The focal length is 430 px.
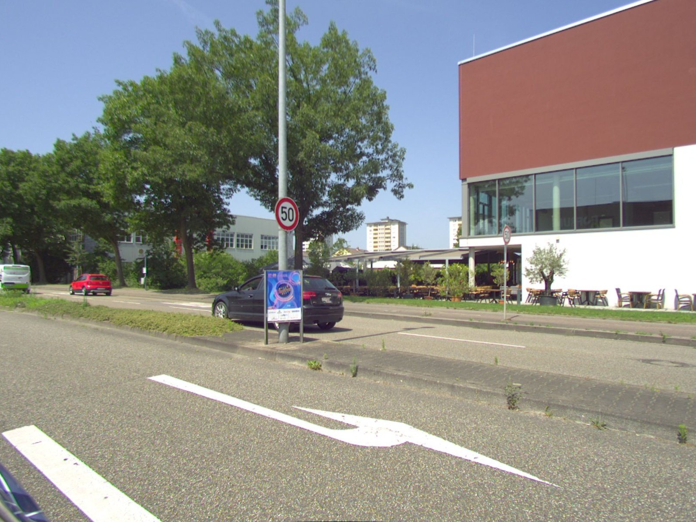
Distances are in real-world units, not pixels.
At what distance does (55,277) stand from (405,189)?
55766 millimetres

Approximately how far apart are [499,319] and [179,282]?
3746 cm

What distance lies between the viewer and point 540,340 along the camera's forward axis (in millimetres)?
10542

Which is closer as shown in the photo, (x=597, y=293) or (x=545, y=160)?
(x=597, y=293)

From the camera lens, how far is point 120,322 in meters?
10.4

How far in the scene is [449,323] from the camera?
14.3 metres

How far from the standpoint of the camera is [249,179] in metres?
23.8

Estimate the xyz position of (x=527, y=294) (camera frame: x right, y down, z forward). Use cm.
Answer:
(987, 179, 2394)

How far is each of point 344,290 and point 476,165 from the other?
19.2 meters

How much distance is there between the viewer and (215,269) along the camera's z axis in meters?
52.9

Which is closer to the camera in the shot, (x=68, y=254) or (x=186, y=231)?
(x=186, y=231)

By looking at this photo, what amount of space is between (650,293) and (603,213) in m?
16.7

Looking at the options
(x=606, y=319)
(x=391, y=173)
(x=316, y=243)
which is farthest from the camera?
(x=316, y=243)

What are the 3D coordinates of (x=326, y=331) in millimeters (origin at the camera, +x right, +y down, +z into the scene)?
(-472, 1488, 9486)

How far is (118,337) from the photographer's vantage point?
9.50 meters

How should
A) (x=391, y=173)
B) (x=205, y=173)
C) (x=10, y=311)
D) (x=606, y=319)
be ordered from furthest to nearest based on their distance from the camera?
1. (x=391, y=173)
2. (x=205, y=173)
3. (x=10, y=311)
4. (x=606, y=319)

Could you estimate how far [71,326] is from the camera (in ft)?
37.8

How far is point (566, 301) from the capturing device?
22690 mm

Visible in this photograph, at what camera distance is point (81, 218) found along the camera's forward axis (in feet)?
126

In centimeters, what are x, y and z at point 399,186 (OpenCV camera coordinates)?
(275, -386, 2322)

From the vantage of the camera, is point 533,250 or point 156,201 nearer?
point 533,250

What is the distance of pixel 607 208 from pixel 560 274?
18.4m

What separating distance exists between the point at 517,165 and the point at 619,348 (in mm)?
17168
